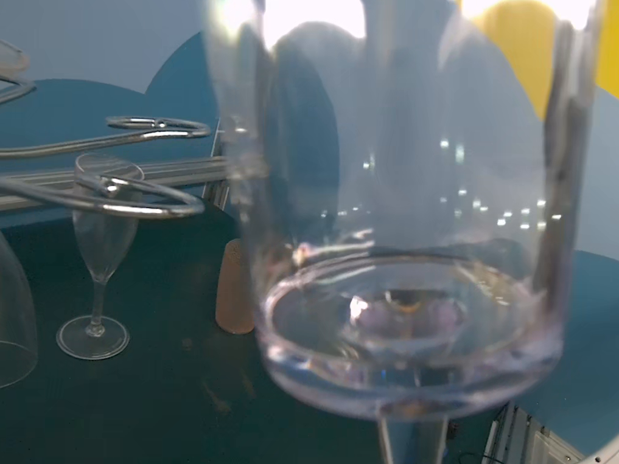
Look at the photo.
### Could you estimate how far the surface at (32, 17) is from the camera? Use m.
0.591 m

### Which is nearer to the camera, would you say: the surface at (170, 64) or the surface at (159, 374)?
the surface at (159, 374)

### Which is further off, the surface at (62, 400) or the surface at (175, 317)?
the surface at (175, 317)

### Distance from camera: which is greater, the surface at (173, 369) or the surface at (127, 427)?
the surface at (173, 369)

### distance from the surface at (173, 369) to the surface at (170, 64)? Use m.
0.455 m

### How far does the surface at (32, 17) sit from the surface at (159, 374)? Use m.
0.405 m

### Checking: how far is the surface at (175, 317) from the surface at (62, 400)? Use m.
0.166 m

